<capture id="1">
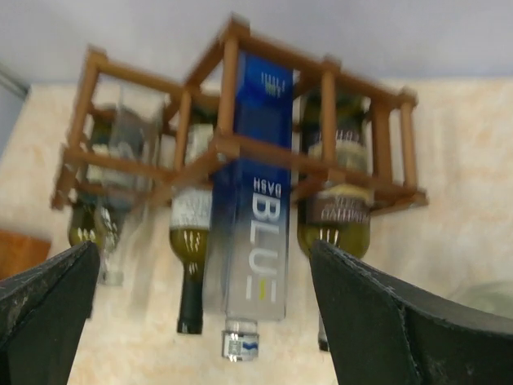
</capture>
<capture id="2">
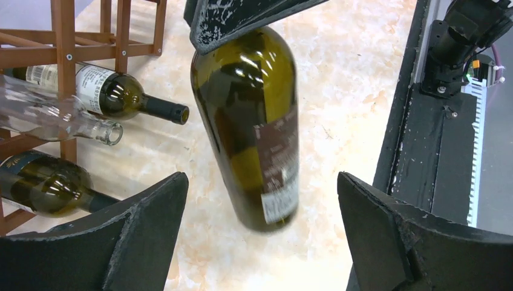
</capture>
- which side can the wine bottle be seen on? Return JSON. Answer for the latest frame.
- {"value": "left"}
